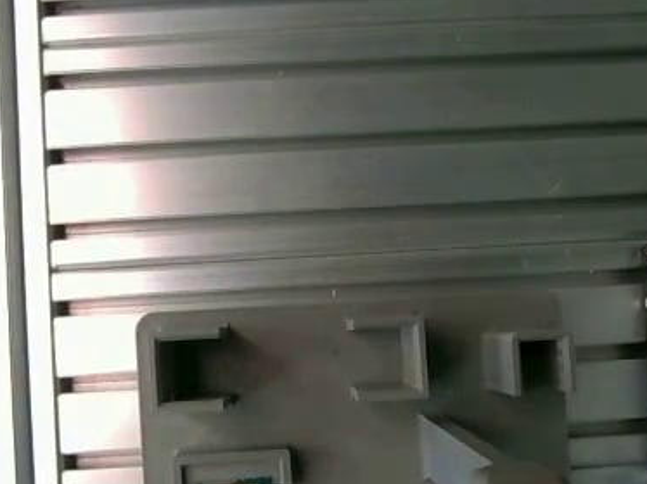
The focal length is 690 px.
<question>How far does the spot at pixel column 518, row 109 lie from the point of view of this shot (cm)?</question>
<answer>The spot at pixel column 518, row 109 sits about 37.5 centimeters away.</answer>
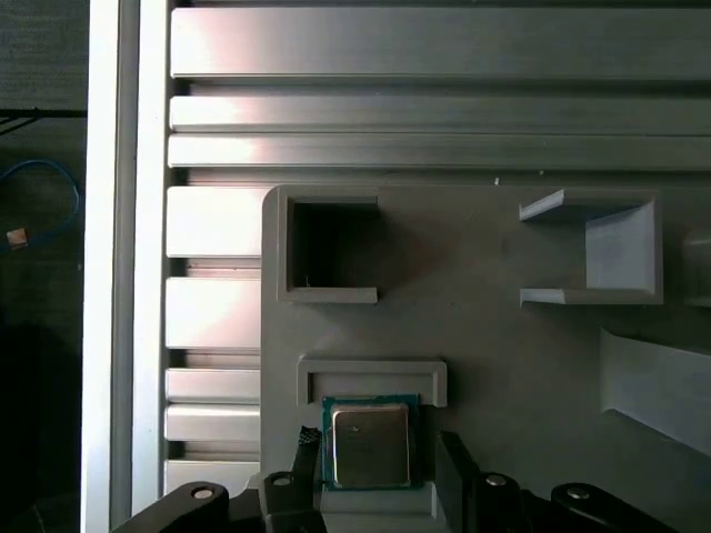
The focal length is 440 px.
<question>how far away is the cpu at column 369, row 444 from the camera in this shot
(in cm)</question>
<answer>I'd estimate 16.8 centimeters.</answer>
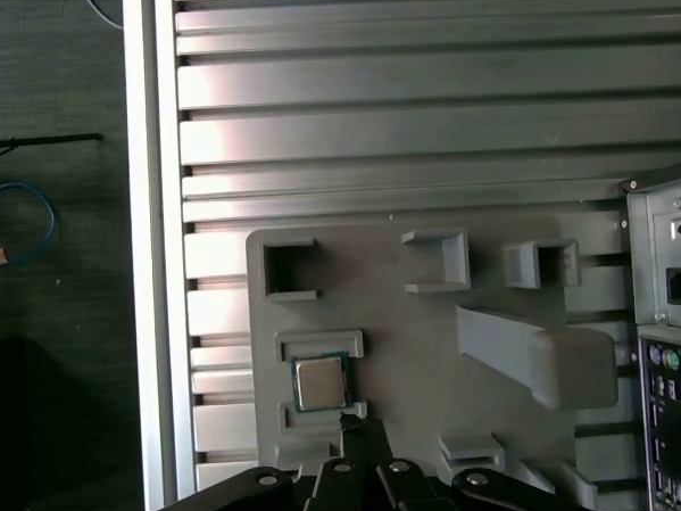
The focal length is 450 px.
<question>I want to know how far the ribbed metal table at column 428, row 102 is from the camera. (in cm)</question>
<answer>I'd estimate 32.6 centimeters.</answer>
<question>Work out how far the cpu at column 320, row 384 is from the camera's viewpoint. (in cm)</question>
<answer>29.4 centimeters.</answer>
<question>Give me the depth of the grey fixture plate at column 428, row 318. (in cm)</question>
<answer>About 31.1 centimeters.</answer>
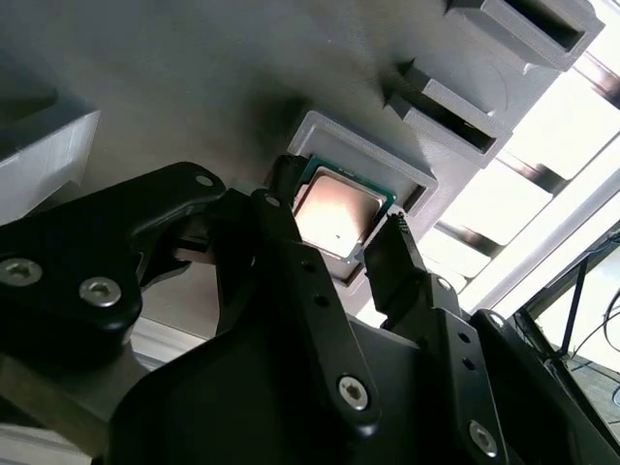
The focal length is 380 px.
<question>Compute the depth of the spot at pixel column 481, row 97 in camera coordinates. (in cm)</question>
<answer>Around 14.1 centimeters.</answer>
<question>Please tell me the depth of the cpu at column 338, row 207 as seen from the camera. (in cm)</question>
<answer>It's roughly 15.0 centimeters from the lens.</answer>
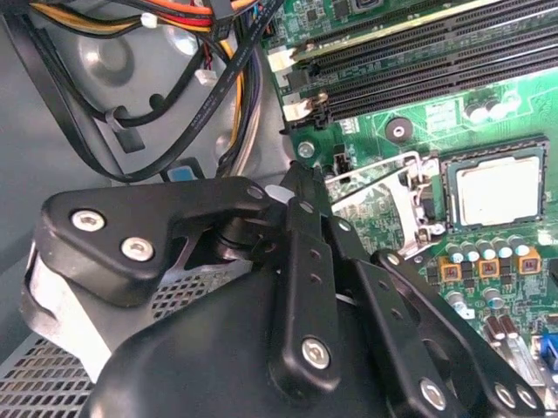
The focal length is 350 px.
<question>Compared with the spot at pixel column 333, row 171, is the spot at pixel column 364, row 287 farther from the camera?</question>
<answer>nope</answer>
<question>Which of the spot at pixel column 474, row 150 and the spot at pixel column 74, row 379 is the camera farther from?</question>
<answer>The spot at pixel column 474, row 150 is more distant.</answer>
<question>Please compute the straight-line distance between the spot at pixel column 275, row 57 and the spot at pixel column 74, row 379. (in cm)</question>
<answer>Somewhere around 12.9 centimeters.</answer>
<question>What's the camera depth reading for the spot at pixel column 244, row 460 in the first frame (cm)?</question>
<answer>Approximately 33.0 centimeters.</answer>
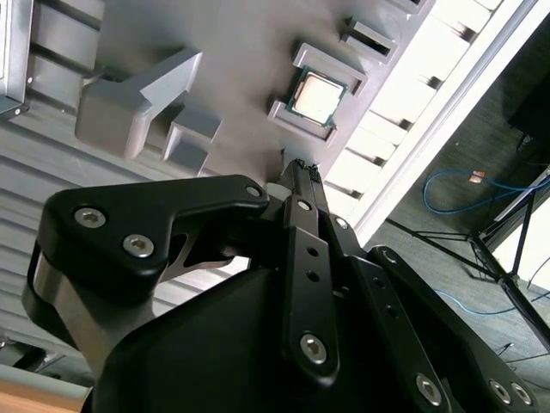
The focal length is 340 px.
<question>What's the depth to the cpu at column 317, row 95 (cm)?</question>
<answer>Somewhere near 26.8 centimeters.</answer>
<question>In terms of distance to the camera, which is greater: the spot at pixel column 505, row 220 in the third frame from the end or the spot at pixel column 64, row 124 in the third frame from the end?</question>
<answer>I'd go with the spot at pixel column 505, row 220 in the third frame from the end.</answer>
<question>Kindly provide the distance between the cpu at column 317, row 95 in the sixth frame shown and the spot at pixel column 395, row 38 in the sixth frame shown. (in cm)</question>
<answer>Around 7.1 centimeters.</answer>
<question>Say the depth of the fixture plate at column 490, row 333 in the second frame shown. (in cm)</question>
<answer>18.3 centimeters, roughly.</answer>
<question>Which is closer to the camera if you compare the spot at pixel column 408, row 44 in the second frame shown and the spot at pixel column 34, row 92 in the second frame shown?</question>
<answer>I'd say the spot at pixel column 408, row 44 in the second frame shown.</answer>
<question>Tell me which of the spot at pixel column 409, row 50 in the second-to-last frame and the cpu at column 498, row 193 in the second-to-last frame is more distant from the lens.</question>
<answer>The more distant is the cpu at column 498, row 193 in the second-to-last frame.</answer>
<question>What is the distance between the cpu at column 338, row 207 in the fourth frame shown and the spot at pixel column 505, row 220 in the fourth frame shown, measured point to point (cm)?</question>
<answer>I get 8.6 centimeters.</answer>
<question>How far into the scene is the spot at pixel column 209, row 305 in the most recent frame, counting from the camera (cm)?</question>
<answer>Maybe 7.1 centimeters.</answer>
